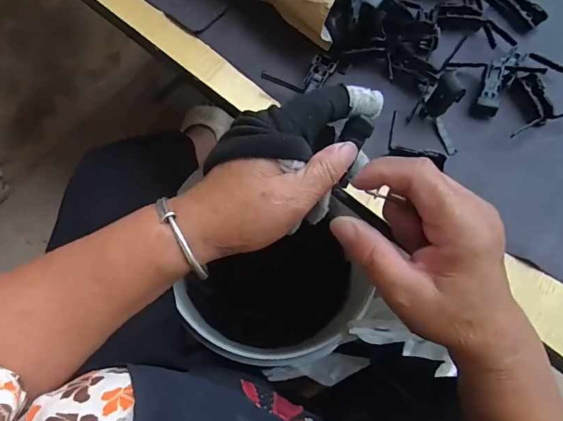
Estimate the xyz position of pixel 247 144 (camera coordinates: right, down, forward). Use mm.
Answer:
(-19, -37, 223)

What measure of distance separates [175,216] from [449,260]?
0.496ft

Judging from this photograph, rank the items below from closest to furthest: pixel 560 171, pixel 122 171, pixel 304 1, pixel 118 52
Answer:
pixel 304 1 → pixel 560 171 → pixel 122 171 → pixel 118 52

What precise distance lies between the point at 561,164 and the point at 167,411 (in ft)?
1.207

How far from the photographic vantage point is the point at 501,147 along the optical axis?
0.357 m

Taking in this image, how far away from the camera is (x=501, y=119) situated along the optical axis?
36.8cm

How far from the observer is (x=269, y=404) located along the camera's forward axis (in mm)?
313

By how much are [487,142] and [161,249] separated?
290 millimetres

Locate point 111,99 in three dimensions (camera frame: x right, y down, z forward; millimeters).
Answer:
(-378, -247, 864)

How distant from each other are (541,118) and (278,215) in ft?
0.924

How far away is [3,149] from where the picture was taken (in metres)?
0.731

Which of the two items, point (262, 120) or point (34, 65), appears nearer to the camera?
point (262, 120)

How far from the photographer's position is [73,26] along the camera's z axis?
26.24 inches

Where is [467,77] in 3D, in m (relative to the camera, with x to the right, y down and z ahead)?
(0.174, -0.125, 0.379)

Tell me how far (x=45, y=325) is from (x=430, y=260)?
0.720ft

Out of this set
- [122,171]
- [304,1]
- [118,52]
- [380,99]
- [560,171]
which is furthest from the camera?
[118,52]

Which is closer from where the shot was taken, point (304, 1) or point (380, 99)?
point (380, 99)

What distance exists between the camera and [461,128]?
35.9 centimetres

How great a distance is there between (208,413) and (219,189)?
0.130 meters

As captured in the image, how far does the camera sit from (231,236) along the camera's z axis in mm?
229

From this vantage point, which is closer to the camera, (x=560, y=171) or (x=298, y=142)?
(x=298, y=142)

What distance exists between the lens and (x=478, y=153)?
350 millimetres

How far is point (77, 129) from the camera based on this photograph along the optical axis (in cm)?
85.0
